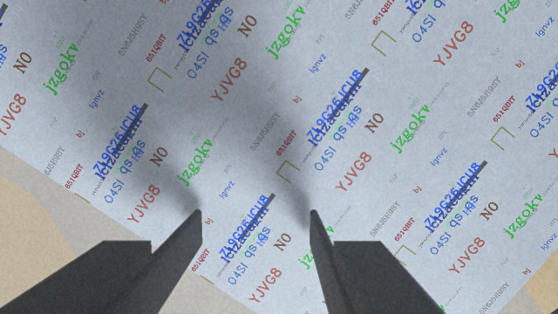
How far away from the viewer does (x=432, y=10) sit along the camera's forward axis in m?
0.12

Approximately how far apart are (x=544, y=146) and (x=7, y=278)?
278 millimetres

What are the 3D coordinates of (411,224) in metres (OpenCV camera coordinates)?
(0.067, 0.034, 0.133)

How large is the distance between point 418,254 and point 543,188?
0.228ft

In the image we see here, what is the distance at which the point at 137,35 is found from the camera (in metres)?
0.12

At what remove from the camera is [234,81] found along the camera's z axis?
12.3cm

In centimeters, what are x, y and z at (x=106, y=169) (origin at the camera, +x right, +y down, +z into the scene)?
(-8.4, 0.6, 12.9)

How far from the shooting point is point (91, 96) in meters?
0.12

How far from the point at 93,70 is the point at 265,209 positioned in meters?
0.10

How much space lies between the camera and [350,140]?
12.7cm

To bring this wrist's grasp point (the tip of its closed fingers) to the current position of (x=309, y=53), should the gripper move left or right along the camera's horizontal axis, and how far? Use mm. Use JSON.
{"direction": "right", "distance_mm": 25}

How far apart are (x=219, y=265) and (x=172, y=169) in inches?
2.15

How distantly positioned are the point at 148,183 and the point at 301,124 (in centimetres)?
8.0

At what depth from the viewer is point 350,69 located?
12.3 centimetres

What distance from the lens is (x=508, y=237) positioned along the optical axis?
0.441 feet

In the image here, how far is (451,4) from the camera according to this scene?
0.12m

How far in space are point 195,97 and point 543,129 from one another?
16.8 centimetres

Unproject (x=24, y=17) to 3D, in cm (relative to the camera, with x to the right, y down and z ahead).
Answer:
(-11.5, -6.3, 11.9)

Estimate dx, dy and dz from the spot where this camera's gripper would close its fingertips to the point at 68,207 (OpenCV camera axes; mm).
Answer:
(-94, -8, 7)

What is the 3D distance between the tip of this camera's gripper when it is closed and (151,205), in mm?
54

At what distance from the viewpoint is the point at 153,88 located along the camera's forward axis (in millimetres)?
124
